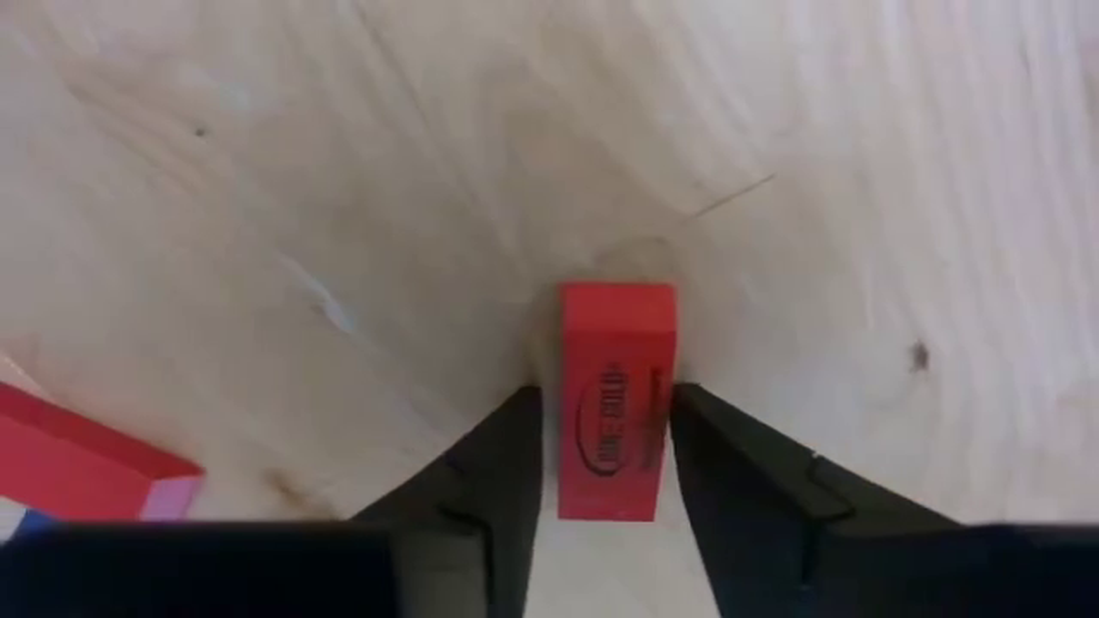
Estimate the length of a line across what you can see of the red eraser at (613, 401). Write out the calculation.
Real span ~ 1.8 cm
Edges: (563, 401), (668, 403)
Apparent span = sqrt((668 - 563)**2 + (403 - 401)**2) = 105 px
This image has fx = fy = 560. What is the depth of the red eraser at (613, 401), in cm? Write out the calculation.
Depth = focal length * real span / apparent span = 560 * 1.8 / 105 = 9.6 cm
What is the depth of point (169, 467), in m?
0.106
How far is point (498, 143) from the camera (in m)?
0.085
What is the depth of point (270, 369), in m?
0.100
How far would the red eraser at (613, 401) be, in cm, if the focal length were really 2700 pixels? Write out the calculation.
Depth = focal length * real span / apparent span = 2700 * 1.8 / 105 = 46.3 cm
